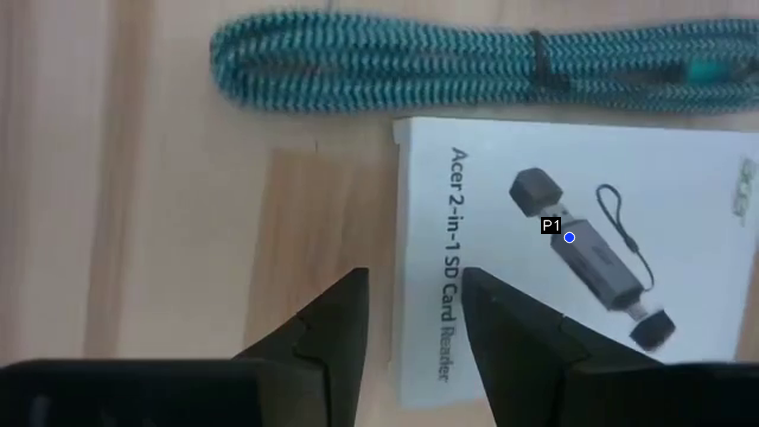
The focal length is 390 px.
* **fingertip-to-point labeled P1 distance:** 0.047m
